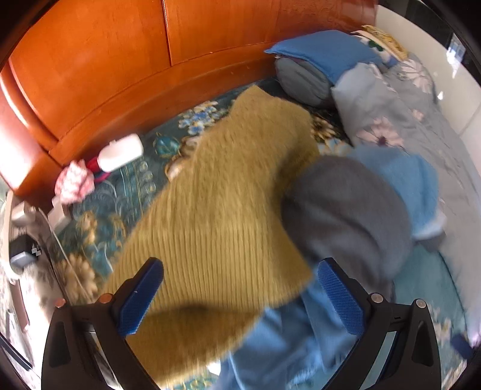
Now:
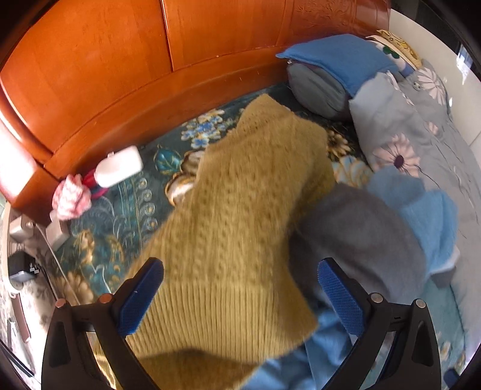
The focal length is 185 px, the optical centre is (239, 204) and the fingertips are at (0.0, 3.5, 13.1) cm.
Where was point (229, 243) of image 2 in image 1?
[227, 191]
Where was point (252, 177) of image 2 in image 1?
[245, 140]
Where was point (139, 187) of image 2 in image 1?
[140, 170]
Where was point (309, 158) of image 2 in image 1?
[293, 129]
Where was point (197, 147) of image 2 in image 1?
[194, 133]
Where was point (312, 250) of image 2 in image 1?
[301, 208]
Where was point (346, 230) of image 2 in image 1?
[331, 188]
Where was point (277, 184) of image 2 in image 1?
[266, 143]
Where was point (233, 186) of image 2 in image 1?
[229, 146]
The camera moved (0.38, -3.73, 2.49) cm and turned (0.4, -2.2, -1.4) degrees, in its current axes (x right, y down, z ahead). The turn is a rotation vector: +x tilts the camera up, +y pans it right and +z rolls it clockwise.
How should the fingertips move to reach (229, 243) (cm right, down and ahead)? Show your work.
In image 1: (227, 191)
Lens distortion: small
Corrected for the turn = (227, 191) rotated by (-0.4, 2.2, 1.4) degrees = (234, 192)
Parallax in y = 192 − 243 = -51 px
Pixels from centre = 192 − 204 = -12 px
Depth = (focal length × move down − pixels from centre × move ahead) ÷ parallax = (185 × (-3.73) − (-12) × 2.49) ÷ (-51) = (-690.05 − (-29.88)) ÷ (-51) = -660.17 ÷ (-51) = 12.9 cm
Right of the camera = (x − centre x) × depth ÷ focal length = (229 − 239) × 12.9 ÷ 185 = -0.7 cm
Down from the camera = (y − centre y) × depth ÷ focal length = (243 − 204) × 12.9 ÷ 185 = 2.7 cm
Offset = (right, down, depth) − fingertips = (-0.7, 2.7, 12.9) − (0.0, 3.5, 13.1) = (-0.7, -0.8, -0.2) cm
Between the fingers? yes
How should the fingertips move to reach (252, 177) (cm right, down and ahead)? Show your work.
In image 1: (245, 140)
Lens distortion: too large to triangulate
Estimated depth ≈ 13.6 cm
Right of the camera = (x − centre x) × depth ÷ focal length = (252 − 239) × 13.6 ÷ 185 = 1.0 cm
Down from the camera = (y − centre y) × depth ÷ focal length = (177 − 204) × 13.6 ÷ 185 = -2.0 cm
Offset = (right, down, depth) − fingertips = (1.0, -2.0, 13.6) − (0.0, 3.5, 13.1) = (1.0, -5.5, 0.5) cm
Between the fingers? no
